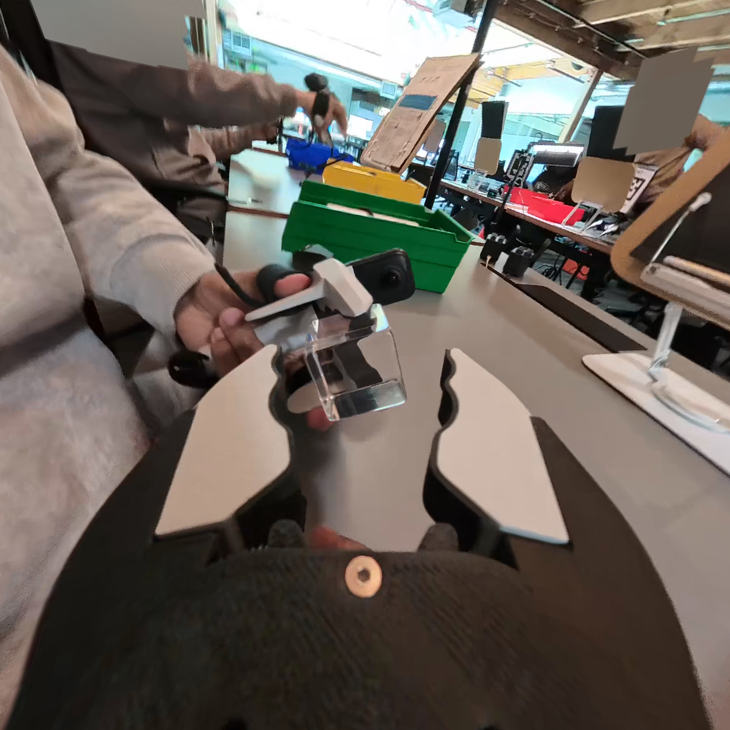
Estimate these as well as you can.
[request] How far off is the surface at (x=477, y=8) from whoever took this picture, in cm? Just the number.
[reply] 456.4
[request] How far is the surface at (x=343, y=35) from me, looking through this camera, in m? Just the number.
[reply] 4.874
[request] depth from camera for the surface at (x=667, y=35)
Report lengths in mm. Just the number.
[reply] 4984
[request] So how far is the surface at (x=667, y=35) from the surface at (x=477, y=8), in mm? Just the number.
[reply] 3275
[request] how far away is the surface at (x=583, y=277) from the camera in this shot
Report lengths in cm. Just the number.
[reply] 288.7
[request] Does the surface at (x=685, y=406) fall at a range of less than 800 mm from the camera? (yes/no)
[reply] Yes.
